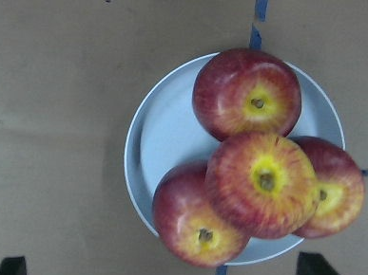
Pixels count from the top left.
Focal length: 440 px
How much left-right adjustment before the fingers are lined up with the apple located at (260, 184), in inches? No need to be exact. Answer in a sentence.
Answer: The left-right offset of the apple located at (260, 184) with respect to the end effector is 3 inches right.
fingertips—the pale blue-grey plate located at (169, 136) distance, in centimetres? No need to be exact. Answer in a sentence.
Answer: The pale blue-grey plate located at (169, 136) sits 22 centimetres from the gripper's fingertips.
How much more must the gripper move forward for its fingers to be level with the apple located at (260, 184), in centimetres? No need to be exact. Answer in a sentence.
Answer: Along where the gripper points, the separation between its tips and the apple located at (260, 184) is 12 centimetres.
